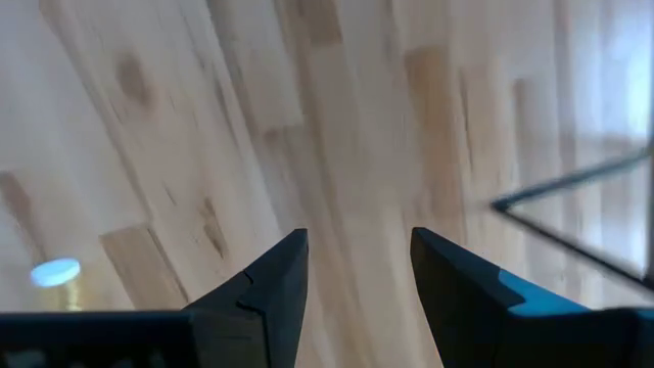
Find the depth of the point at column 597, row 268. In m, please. ~0.352 meters
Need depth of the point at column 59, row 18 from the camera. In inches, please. ~8.4 inches
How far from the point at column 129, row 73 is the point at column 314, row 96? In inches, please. ~5.1 inches
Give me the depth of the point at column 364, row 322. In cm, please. ~31.5 centimeters
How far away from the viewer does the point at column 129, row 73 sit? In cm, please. ~22.7 centimeters
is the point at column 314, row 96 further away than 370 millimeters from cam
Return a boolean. false
